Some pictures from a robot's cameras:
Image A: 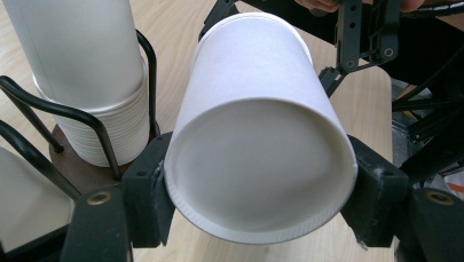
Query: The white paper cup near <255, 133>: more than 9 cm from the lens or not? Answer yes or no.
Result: no
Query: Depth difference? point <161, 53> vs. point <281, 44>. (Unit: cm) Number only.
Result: 26.2
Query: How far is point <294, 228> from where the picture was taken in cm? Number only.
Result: 8.3
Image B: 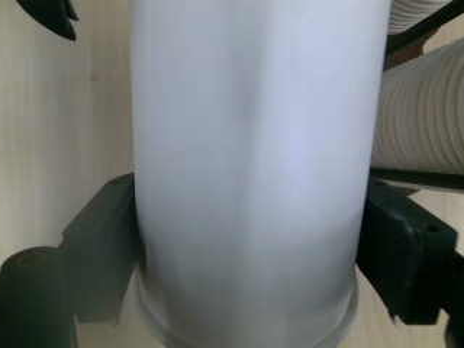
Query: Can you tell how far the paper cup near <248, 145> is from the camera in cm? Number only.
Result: 6.3
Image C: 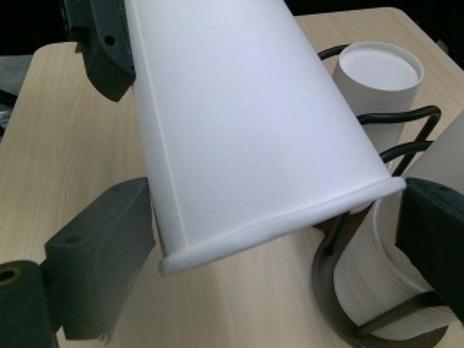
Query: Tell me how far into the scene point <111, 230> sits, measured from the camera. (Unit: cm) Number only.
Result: 6.9
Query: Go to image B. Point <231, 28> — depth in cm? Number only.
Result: 5.8
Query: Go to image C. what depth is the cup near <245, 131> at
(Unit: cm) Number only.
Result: 7.0
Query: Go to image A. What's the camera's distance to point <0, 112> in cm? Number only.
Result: 25.9
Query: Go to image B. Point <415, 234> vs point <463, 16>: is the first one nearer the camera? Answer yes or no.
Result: yes
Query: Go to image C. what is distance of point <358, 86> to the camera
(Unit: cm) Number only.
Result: 18.9
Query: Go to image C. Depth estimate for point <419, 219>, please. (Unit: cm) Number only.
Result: 7.6
